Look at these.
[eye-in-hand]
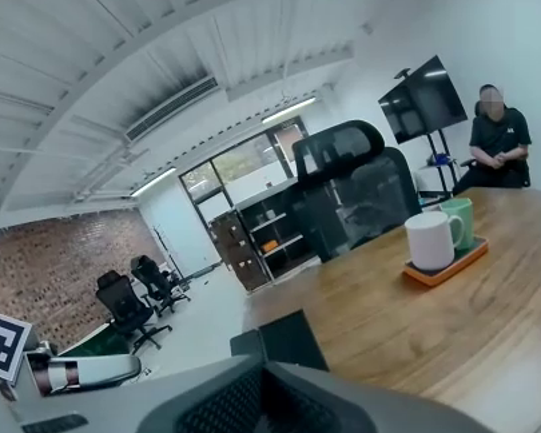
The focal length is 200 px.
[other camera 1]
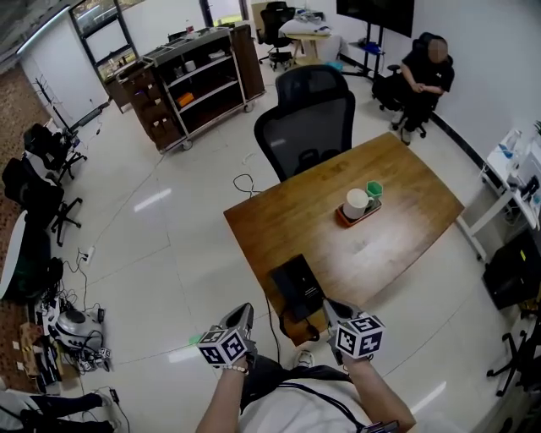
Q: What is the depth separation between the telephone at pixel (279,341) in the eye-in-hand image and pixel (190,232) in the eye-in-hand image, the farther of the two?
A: 3.97 meters
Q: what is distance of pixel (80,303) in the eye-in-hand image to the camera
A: 2.04 meters
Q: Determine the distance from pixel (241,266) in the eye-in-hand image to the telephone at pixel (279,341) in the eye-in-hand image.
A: 1.76 meters
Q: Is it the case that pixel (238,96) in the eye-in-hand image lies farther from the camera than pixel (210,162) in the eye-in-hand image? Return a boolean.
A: false
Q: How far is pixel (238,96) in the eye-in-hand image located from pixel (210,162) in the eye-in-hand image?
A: 1.67 meters
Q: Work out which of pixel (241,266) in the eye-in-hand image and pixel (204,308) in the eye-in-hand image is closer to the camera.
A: pixel (241,266) in the eye-in-hand image
